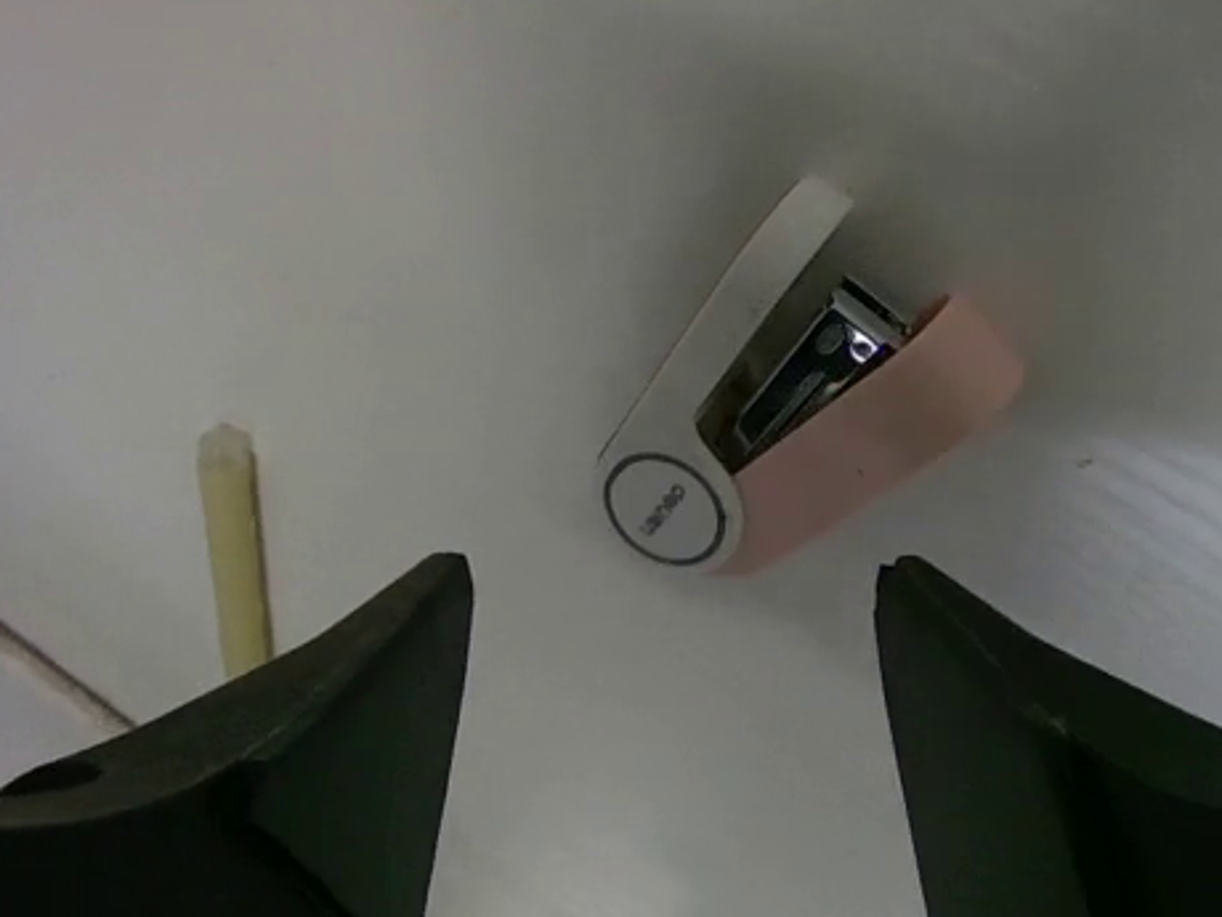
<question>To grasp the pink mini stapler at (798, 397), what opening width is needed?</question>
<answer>38 mm.</answer>
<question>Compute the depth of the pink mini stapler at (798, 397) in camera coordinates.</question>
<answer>159 mm.</answer>
